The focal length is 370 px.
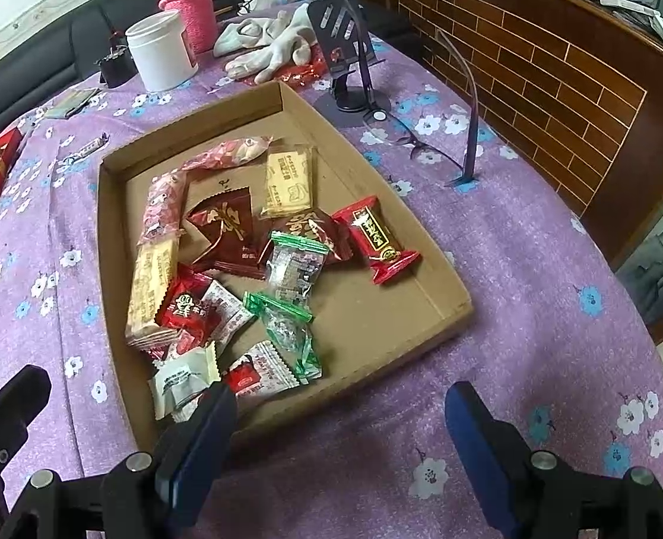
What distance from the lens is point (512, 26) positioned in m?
0.678

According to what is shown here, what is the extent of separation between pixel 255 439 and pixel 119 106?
0.509 metres

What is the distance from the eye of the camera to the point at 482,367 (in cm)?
20.6

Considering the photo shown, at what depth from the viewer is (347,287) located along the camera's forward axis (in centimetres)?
24.4

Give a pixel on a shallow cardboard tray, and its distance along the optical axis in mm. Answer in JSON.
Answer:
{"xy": [385, 318], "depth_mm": 231}

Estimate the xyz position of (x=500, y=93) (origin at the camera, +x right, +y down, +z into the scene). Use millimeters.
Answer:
(462, -494, 849)

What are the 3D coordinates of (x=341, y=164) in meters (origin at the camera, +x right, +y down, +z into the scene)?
(0.008, -0.087, 0.295)

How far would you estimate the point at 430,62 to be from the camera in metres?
1.069

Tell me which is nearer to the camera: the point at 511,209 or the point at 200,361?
the point at 200,361

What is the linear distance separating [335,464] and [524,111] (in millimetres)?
964

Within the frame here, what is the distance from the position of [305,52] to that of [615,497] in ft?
1.649

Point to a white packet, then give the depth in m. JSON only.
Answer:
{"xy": [181, 378], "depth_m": 0.196}

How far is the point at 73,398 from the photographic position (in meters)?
0.216

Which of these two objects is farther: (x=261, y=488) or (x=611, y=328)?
(x=611, y=328)

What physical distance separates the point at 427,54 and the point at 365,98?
0.945 metres

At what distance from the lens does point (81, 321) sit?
10.00 inches

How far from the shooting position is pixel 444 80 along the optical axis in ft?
3.428

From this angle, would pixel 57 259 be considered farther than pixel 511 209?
Yes

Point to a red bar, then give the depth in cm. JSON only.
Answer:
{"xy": [379, 241], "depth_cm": 23.7}

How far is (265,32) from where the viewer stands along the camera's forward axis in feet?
1.448
